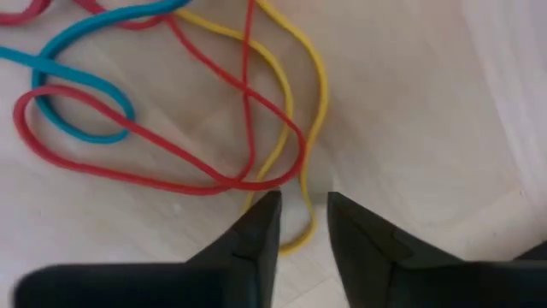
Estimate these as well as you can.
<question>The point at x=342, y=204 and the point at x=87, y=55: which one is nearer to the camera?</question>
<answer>the point at x=87, y=55</answer>
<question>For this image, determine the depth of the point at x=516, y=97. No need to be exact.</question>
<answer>around 9 cm</answer>
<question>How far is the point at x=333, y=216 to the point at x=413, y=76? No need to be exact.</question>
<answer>around 5 cm</answer>
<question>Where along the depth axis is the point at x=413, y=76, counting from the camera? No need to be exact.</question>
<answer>around 8 cm</answer>
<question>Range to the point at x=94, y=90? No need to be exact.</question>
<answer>around 7 cm</answer>
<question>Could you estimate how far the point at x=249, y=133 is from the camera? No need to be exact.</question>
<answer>around 8 cm</answer>
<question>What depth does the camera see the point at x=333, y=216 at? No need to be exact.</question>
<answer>around 9 cm</answer>
